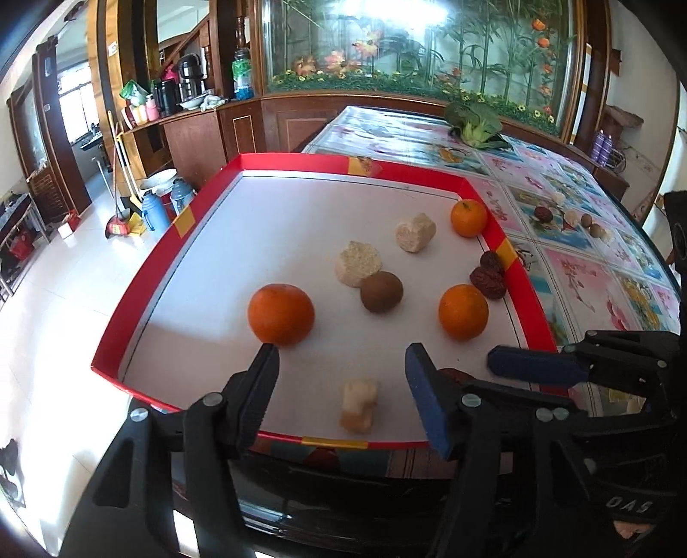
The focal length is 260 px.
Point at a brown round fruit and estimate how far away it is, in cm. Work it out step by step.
Location: (381, 291)
Endpoints: (362, 302), (401, 282)
Apparent span = sqrt((401 - 362)**2 + (302 - 282)**2) = 44 px
Physical span ~ 2.5 cm
Depth = focal length * physical span / apparent span = 260 * 2.5 / 44 = 14.8 cm
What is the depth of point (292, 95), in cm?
108.9
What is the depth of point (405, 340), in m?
0.145
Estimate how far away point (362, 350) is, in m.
0.139
